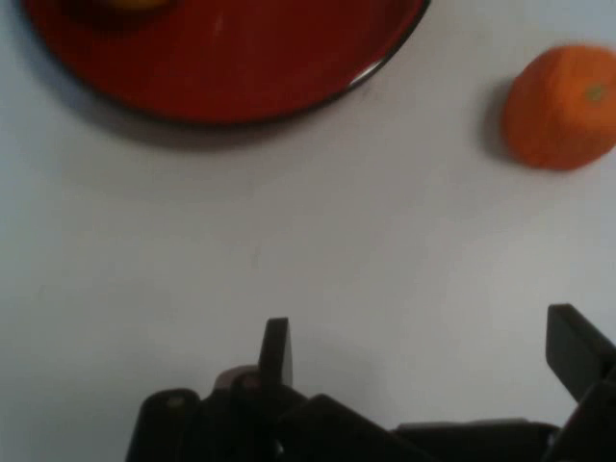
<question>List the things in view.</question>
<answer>A red plate with a yellowish item on it, an orange fruit, and black gripper parts are in view on a pale surface.</answer>
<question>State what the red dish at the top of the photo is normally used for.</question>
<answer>It is normally used for holding or serving food.</answer>
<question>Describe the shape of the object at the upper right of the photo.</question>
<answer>It is roughly round, like a slightly flattened ball.</answer>
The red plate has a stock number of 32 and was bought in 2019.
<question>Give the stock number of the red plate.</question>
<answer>The stock number of the red plate is 32.</answer>
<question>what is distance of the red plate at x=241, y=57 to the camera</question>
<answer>32.4 centimetres</answer>
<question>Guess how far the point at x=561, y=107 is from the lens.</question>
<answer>28.7 centimetres</answer>
